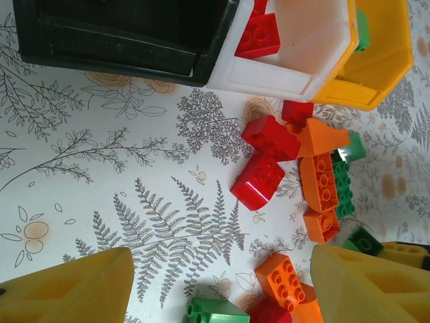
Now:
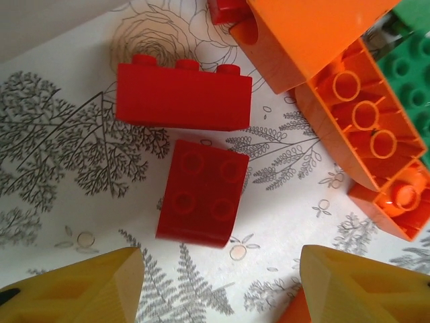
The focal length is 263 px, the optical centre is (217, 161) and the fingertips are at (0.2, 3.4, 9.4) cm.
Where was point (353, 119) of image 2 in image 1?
[320, 179]
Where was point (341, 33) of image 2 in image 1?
[328, 146]
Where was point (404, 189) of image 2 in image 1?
[326, 220]
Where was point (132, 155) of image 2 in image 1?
[236, 150]
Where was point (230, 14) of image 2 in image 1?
[289, 119]
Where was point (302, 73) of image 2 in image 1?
[313, 151]
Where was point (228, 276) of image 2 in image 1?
[248, 229]
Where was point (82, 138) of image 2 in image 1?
[221, 131]
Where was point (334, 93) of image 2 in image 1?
[317, 166]
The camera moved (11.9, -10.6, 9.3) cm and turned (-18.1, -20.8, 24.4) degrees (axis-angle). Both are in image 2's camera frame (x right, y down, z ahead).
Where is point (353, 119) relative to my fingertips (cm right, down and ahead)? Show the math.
In image 1: (320, 179)
Lens distortion: small
Corrected for the turn = (320, 179) rotated by (18.1, 20.8, -24.4) degrees = (442, 4)
Disparity in y = 4 - 119 = -115 px
Pixels from centre = 4 - 161 = -157 px
Depth = (focal length * move down - pixels from centre * move ahead) / disparity = (263 * (-10.6) - (-157) * 9.3) / (-115) = (-2787.8 - (-1460.1)) / (-115) = -1327.7 / (-115) = 11.5 cm
Right of the camera = (x - centre x) * depth / focal length = (353 - 217) * 11.5 / 263 = 5.9 cm
Down from the camera = (y - centre y) * depth / focal length = (119 - 161) * 11.5 / 263 = -1.8 cm
Offset = (right, down, depth) - fingertips = (5.9, -1.8, 11.5) - (0.2, 3.4, 9.4) = (5.7, -5.2, 2.1) cm
Would the fingertips close on that exact spot? no
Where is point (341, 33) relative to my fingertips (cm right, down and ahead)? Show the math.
In image 1: (328, 146)
Lens distortion: small
Corrected for the turn = (328, 146) rotated by (18.1, 20.8, -24.4) degrees = (443, -49)
Disparity in x = 443 - 341 = 102 px
Pixels from centre = 443 - 217 = 226 px
Depth = (focal length * move right - pixels from centre * move ahead) / disparity = (263 * 11.9 - 226 * 9.3) / 102 = (3129.7 - 2101.8) / 102 = 1027.9 / 102 = 10.1 cm
Right of the camera = (x - centre x) * depth / focal length = (341 - 217) * 10.1 / 263 = 4.8 cm
Down from the camera = (y - centre y) * depth / focal length = (33 - 161) * 10.1 / 263 = -4.9 cm
Offset = (right, down, depth) - fingertips = (4.8, -4.9, 10.1) - (0.2, 3.4, 9.4) = (4.6, -8.3, 0.7) cm
Would the fingertips close on that exact spot? no
